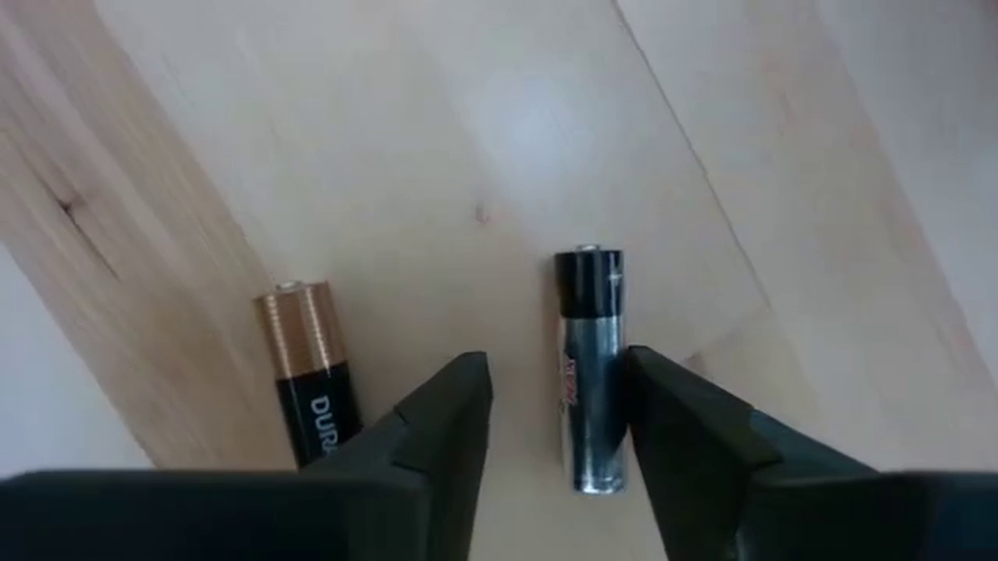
The black-and-silver battery seen at (591, 374) is roughly 1 centimetre across.
Based on the photo, the length of the black-and-silver battery seen at (591, 374) is estimated at 5 centimetres.
From where the picture was taken, the copper-topped battery seen at (314, 374) is about 9 centimetres away.
The range from the camera to the black-and-silver battery seen at (591, 374) is 9 centimetres.
